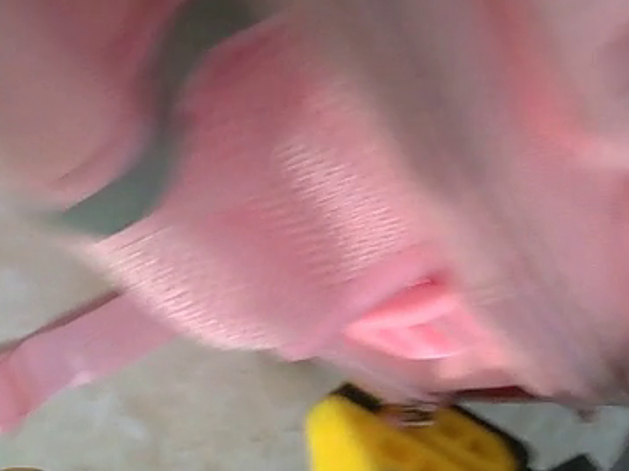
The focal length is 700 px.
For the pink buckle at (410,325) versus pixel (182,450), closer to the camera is the pink buckle at (410,325).
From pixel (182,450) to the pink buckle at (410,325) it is 14.0 cm.
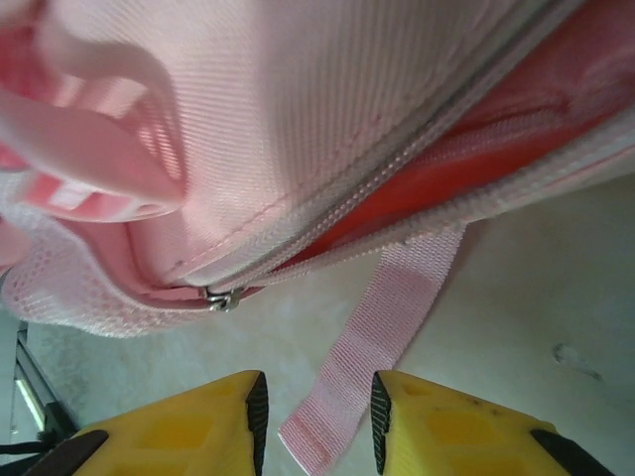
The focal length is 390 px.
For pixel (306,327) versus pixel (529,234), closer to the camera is pixel (529,234).
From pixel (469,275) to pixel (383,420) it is 5.5 cm.
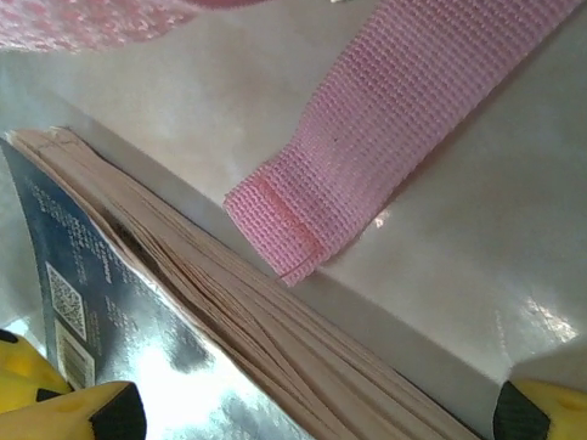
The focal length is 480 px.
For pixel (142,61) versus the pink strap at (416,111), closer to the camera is the pink strap at (416,111).
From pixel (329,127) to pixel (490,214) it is 3.7 cm.
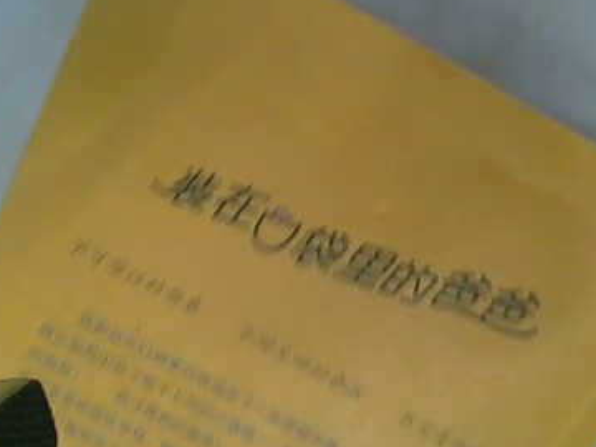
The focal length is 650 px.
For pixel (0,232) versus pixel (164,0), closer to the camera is pixel (164,0).
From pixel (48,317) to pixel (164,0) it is 7.7 cm.
